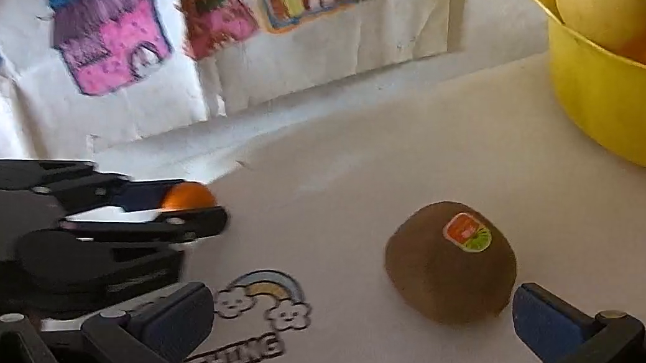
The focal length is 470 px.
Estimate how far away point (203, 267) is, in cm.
26.4
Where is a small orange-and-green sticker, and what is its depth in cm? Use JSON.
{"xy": [467, 232], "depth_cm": 20.7}
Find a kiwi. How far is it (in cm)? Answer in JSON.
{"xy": [451, 261], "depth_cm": 20.2}
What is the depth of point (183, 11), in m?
0.256
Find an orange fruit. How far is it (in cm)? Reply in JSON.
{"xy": [189, 196], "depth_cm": 27.3}
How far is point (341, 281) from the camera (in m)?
0.251
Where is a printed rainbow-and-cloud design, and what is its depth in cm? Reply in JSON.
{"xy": [262, 298], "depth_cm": 24.7}
